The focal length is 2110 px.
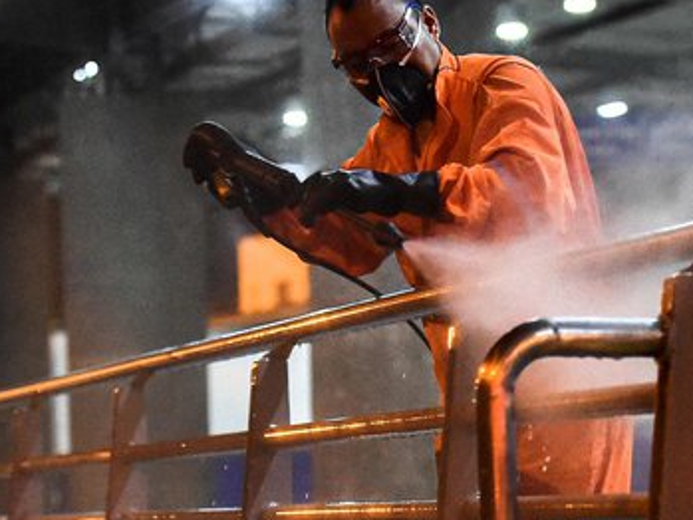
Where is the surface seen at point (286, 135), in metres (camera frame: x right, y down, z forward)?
(-0.66, -1.37, 23.56)

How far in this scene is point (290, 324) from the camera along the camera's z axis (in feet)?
13.9

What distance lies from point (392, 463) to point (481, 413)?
9481mm

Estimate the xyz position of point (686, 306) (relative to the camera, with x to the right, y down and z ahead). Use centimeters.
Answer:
(48, 7, 297)

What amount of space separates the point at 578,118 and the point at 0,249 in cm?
620

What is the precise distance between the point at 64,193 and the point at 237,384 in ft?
46.1

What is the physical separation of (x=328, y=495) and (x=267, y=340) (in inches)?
349

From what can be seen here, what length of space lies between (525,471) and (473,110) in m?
0.68

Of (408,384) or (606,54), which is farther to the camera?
(606,54)

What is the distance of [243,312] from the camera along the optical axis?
96.6 ft

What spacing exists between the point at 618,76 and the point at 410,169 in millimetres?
18727

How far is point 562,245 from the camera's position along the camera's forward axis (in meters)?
3.78

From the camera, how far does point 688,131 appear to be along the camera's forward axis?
2190cm

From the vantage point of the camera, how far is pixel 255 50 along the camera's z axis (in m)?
20.4

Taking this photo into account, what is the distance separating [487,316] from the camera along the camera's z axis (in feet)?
11.5

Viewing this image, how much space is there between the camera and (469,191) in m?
3.62

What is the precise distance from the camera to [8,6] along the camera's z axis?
17.4m

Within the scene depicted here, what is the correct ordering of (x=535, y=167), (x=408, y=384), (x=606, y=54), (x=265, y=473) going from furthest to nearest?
(x=606, y=54)
(x=408, y=384)
(x=265, y=473)
(x=535, y=167)

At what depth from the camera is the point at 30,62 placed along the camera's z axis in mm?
19724

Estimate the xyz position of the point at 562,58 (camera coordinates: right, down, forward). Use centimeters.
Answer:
(225, -209, 2196)

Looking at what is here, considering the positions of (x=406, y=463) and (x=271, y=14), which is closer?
(x=406, y=463)

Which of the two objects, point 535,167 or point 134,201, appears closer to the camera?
point 535,167

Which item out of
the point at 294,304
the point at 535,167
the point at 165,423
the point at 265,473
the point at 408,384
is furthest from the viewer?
the point at 294,304
